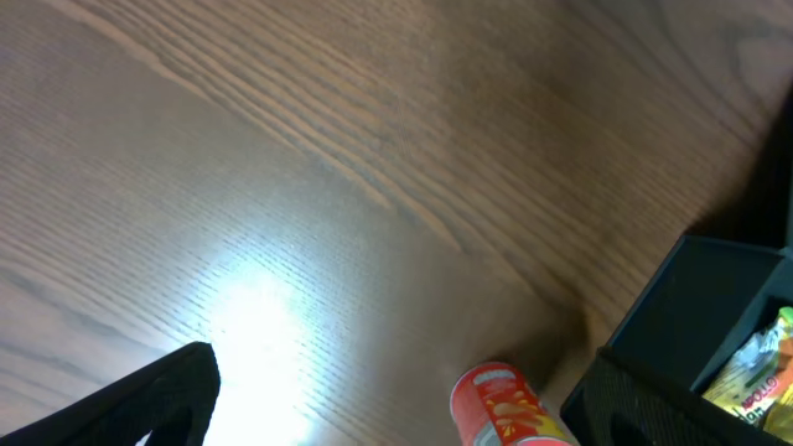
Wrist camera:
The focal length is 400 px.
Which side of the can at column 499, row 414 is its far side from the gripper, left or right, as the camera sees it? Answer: Right.
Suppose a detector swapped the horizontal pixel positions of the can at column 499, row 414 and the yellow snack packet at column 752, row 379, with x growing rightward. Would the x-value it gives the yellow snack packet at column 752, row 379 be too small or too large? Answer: Too small.
